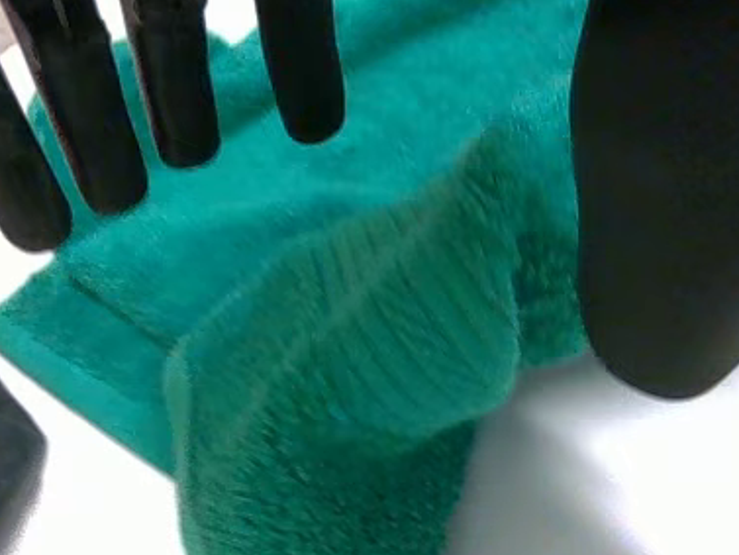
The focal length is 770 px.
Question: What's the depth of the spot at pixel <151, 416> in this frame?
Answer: about 24.8 cm

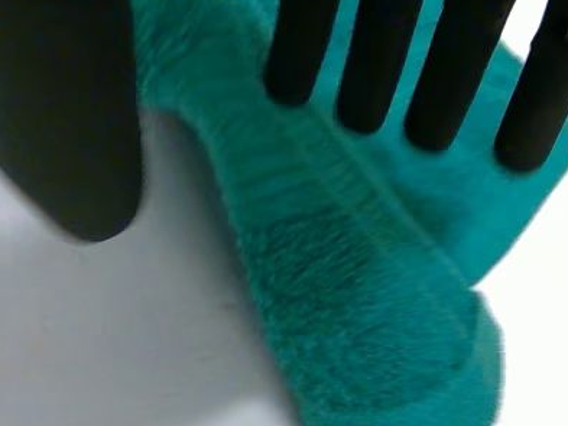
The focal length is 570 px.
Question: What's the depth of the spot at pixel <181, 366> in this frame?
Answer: about 13.5 cm

